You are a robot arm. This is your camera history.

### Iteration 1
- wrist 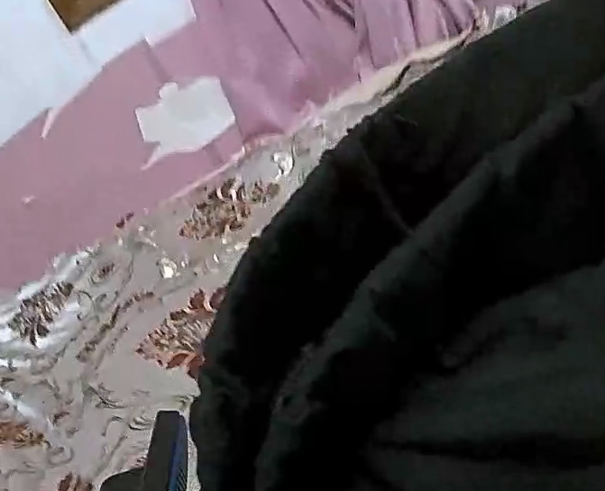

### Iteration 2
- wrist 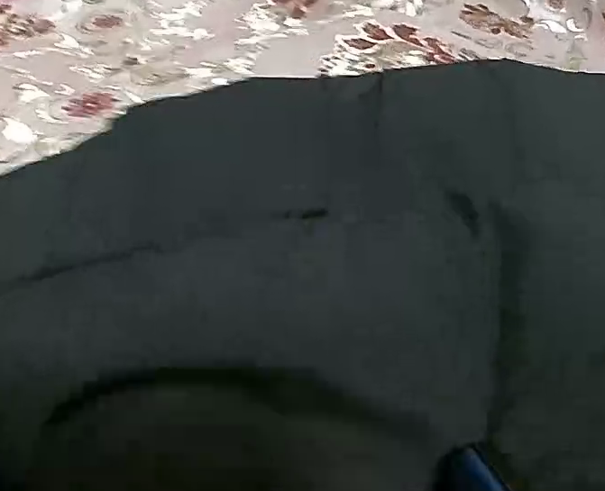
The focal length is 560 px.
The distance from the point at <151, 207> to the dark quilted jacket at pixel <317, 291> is 5.2 centimeters.
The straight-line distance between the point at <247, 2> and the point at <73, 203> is 75.1 centimeters.
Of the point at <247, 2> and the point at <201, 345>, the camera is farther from the point at <247, 2>.
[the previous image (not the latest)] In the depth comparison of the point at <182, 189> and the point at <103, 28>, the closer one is the point at <103, 28>.
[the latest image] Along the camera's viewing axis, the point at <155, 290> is 13.9 centimeters out.
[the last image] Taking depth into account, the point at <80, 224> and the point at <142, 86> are 31.8 centimeters apart.
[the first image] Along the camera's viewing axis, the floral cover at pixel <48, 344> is 97.1 centimeters out.
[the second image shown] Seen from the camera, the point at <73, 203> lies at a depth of 15.2 centimeters.
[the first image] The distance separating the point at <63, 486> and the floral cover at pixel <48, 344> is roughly 46.4 centimeters.
